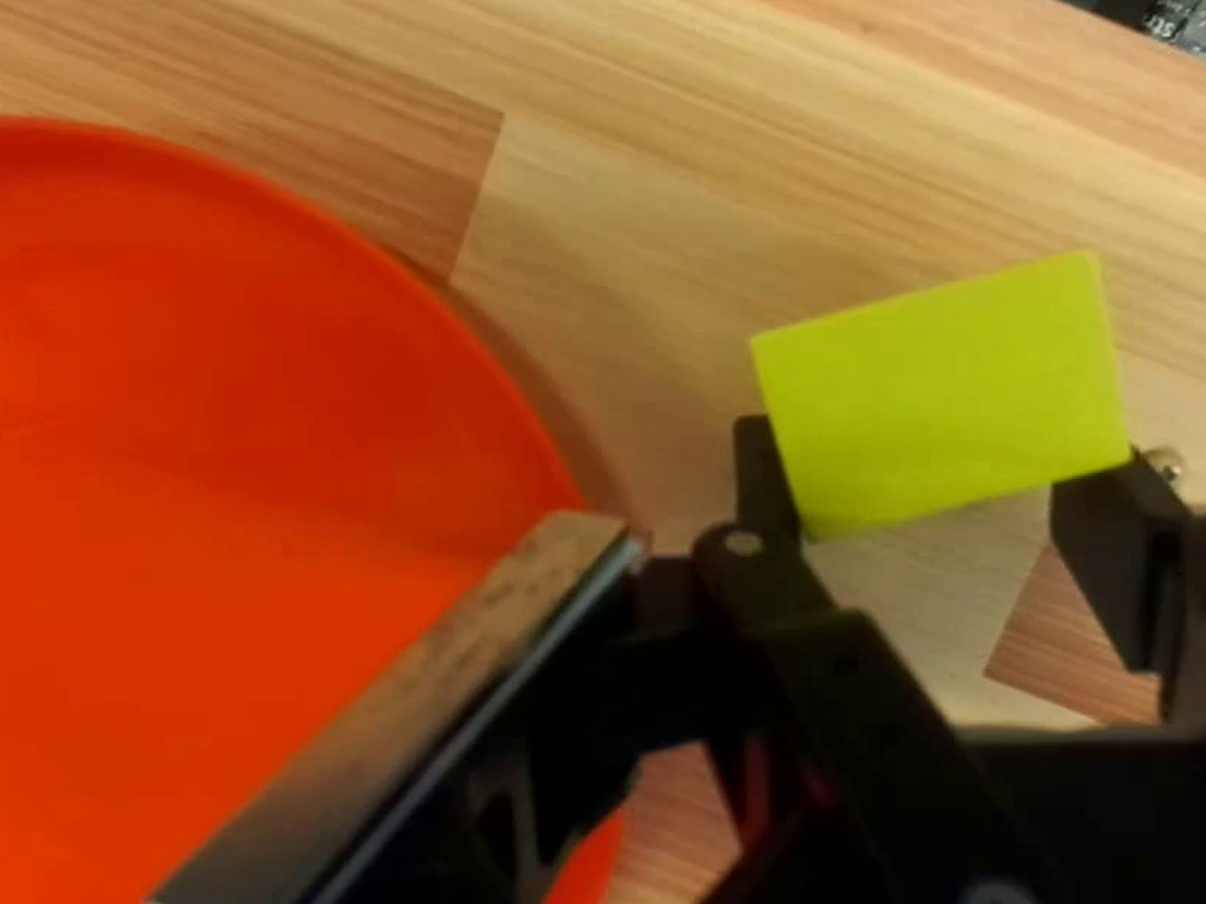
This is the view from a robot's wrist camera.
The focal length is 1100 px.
nearer of the red-orange round dish at (175,460) and the yellow block at (940,389): the yellow block
object width the yellow block at (940,389): 2.8 cm
length estimate for the yellow block at (940,389): 4.5 cm
